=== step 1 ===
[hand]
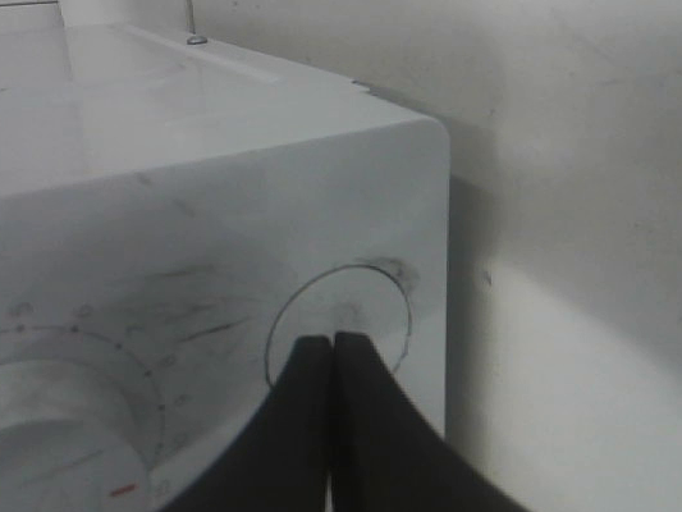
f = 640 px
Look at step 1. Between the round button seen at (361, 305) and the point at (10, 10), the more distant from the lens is the point at (10, 10).
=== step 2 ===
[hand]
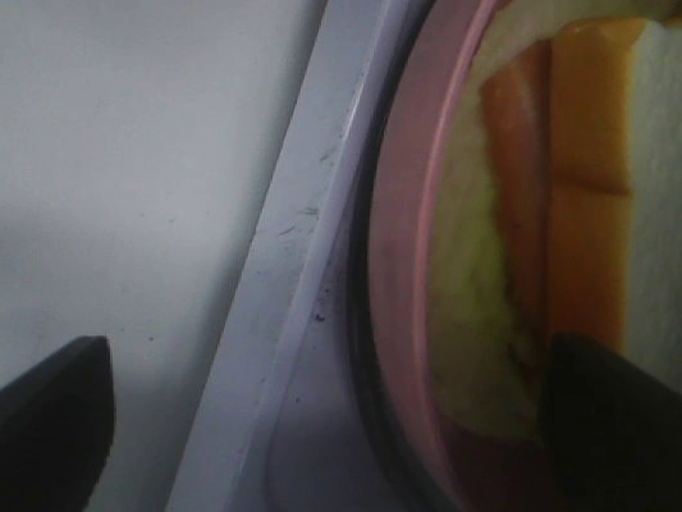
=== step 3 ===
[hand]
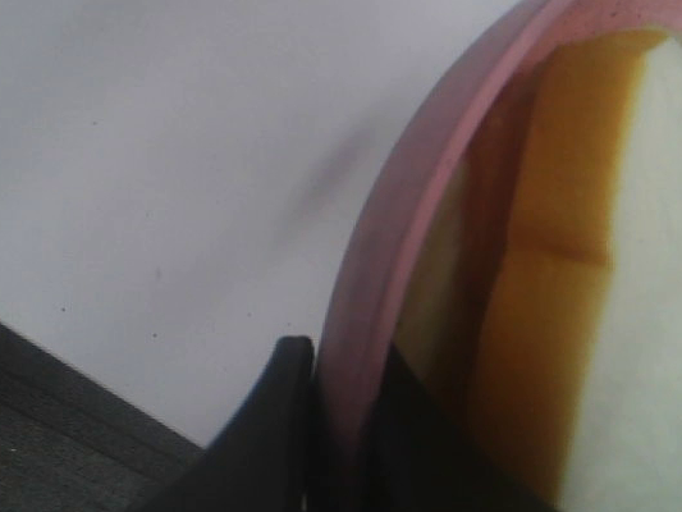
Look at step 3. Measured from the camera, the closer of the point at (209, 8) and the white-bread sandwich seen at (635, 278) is the white-bread sandwich seen at (635, 278).
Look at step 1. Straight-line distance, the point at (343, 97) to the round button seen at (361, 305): 5.3 cm.
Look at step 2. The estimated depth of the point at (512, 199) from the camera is 18.0 cm.
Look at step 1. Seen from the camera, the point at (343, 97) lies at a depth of 15.8 cm.
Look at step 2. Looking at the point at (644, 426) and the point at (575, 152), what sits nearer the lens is the point at (644, 426).
